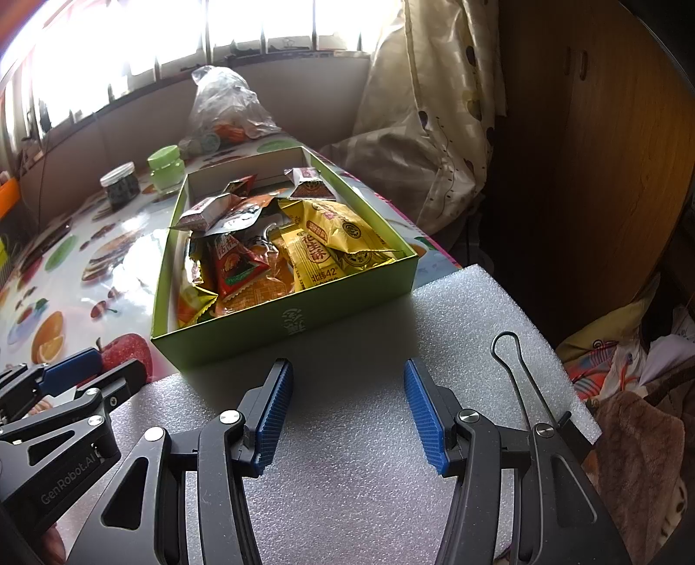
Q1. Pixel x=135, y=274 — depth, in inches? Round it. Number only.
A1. 7

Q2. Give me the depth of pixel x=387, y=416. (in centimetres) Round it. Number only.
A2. 11

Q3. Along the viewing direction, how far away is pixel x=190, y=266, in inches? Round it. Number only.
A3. 6

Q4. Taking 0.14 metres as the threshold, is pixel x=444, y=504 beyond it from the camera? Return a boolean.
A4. false

